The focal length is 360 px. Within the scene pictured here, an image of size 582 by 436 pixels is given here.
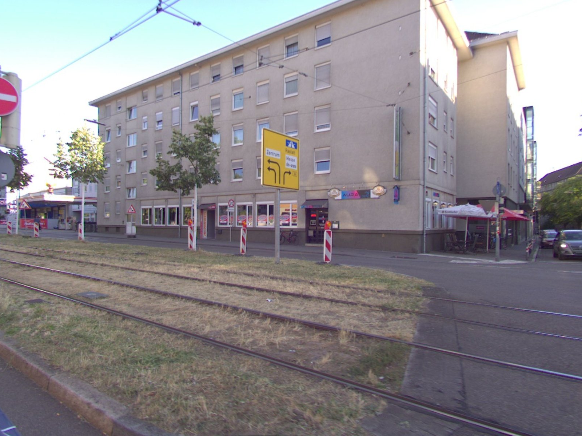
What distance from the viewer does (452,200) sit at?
90.7ft

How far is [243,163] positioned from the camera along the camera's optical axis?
27.5 meters

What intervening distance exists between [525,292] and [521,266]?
952 cm

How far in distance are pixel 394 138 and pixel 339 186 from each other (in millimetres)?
4354

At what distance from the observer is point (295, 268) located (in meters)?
11.3

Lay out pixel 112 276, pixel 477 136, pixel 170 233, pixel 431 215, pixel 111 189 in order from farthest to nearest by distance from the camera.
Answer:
pixel 111 189, pixel 170 233, pixel 477 136, pixel 431 215, pixel 112 276

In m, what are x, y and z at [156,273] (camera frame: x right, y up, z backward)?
(-3.92, -1.57, -10.35)

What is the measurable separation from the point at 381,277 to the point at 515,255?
1821 centimetres

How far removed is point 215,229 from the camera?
95.4 feet

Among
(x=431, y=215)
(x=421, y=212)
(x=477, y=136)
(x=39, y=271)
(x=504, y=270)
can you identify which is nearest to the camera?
(x=39, y=271)

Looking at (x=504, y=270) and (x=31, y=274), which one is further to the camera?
(x=504, y=270)

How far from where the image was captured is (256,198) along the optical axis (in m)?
26.8

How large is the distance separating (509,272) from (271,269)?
859cm

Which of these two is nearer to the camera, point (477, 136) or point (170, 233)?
point (477, 136)

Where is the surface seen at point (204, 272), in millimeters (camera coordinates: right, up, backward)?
(-2552, -1562, -10480)

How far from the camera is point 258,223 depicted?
26.8 meters

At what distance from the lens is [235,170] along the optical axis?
2811 cm

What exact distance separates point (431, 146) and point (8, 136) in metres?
21.9

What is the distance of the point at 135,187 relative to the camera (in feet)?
117

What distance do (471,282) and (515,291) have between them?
148cm

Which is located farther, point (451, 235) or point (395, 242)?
point (451, 235)

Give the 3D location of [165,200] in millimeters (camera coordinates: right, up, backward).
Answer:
(-11578, 1566, -32810)

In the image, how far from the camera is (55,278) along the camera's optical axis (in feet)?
30.4
